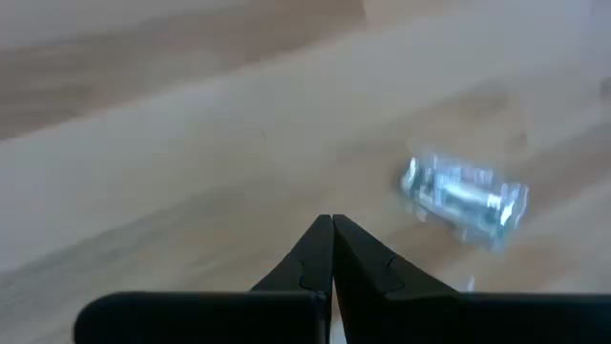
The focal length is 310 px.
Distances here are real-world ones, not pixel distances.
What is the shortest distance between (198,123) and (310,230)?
71 mm

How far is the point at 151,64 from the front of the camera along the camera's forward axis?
0.12 metres

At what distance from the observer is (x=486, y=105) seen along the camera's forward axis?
0.17 m

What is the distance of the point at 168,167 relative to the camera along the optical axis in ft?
0.41

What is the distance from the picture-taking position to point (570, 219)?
0.638 feet

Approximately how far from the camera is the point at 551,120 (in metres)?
0.18

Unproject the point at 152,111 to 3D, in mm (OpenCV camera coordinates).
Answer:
(-62, -25, 123)

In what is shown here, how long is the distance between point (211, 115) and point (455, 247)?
145mm

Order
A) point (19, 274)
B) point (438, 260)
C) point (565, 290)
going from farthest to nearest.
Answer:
1. point (565, 290)
2. point (438, 260)
3. point (19, 274)

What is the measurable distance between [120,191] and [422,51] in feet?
0.50

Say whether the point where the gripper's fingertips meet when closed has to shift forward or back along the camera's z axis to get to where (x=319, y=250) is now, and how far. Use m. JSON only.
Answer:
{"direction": "back", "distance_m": 0.034}

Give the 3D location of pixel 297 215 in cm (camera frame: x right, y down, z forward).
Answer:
(-0.5, 1.9, 14.3)

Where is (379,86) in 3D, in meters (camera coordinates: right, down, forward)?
(0.035, -0.043, 0.150)

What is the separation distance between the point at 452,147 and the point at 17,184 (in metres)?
0.19

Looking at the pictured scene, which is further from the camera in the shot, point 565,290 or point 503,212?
point 565,290

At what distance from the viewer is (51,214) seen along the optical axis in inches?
4.55

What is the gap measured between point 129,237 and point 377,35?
0.14m

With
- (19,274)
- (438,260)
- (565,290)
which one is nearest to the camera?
(19,274)

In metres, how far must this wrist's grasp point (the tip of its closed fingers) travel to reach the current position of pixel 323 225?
0.02

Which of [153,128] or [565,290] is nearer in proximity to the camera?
[153,128]

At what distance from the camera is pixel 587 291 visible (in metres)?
0.20

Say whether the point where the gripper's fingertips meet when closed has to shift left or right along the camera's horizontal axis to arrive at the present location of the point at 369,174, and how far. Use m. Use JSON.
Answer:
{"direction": "right", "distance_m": 0.021}

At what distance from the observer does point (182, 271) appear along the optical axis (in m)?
0.13

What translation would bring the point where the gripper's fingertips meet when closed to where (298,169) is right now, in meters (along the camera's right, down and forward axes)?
(-0.014, -0.021, 0.032)

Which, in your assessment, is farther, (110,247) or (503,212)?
(503,212)

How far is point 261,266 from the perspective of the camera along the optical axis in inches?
5.51

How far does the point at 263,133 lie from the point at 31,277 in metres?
0.10
